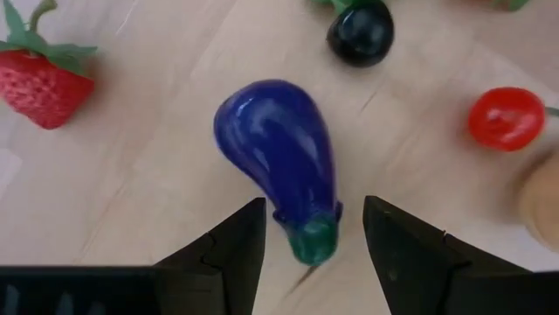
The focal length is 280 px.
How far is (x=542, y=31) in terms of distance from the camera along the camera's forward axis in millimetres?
119

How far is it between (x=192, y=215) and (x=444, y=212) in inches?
4.45

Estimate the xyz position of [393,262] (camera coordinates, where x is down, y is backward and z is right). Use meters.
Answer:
(0.030, -0.082, 0.033)

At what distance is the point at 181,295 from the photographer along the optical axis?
5.1 centimetres

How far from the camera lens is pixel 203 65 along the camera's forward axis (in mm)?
123

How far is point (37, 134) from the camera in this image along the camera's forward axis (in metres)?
0.127

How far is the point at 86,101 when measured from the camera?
0.125m

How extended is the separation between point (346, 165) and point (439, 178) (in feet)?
0.137

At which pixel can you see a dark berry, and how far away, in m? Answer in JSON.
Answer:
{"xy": [360, 31], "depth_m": 0.104}

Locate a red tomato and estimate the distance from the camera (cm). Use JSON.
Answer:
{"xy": [505, 118], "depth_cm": 10.2}

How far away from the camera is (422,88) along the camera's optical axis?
0.122m

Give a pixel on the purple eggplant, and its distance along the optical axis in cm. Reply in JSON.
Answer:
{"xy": [279, 150], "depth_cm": 9.5}

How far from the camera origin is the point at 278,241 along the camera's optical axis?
0.128m

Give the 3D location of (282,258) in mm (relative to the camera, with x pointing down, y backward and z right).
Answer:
(44, -129, 0)

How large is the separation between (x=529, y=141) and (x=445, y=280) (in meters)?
0.079

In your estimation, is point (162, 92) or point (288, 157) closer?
point (288, 157)

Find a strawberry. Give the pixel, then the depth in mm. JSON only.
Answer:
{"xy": [39, 74], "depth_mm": 103}

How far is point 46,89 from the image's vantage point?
0.106 m

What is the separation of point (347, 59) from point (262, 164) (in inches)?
2.16
